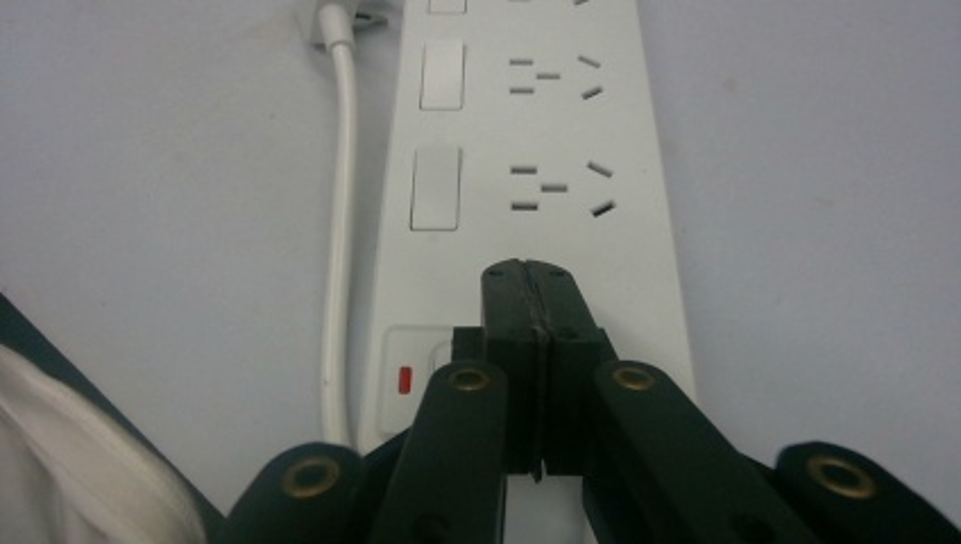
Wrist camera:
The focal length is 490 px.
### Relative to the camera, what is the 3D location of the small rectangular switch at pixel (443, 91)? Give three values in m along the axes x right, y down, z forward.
[-0.012, -0.060, 0.163]

